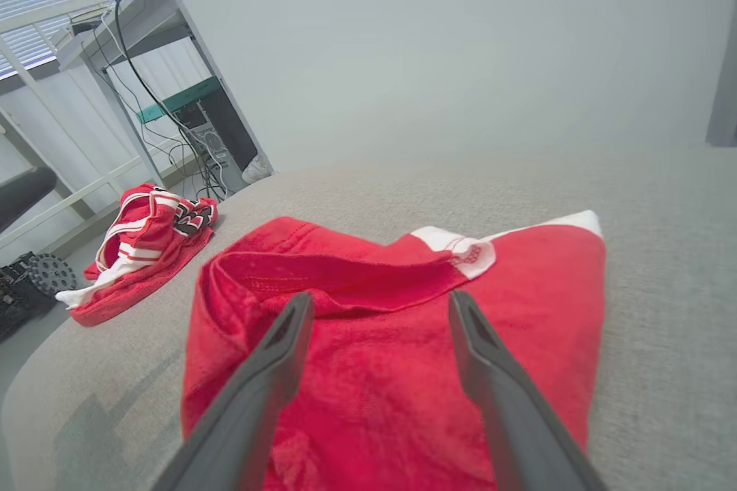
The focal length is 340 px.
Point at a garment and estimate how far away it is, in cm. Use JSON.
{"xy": [160, 232], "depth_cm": 36.3}
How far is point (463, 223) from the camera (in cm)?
25.6
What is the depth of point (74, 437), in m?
0.242
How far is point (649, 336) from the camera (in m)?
0.145
